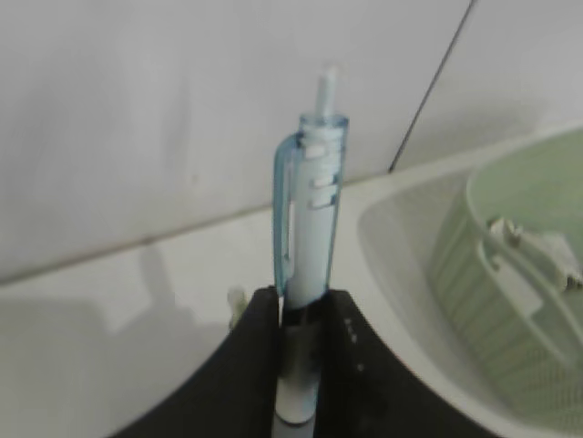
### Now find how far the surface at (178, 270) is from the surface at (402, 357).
5.6 inches

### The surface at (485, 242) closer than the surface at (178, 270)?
yes

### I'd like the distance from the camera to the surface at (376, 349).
3.4 inches

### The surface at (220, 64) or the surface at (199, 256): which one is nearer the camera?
the surface at (220, 64)

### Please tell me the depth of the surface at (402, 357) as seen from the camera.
10.3 inches

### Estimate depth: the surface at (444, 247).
9.8 inches

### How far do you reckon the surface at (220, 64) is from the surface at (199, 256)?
5.0 inches

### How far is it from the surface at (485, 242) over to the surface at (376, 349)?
5.8 inches

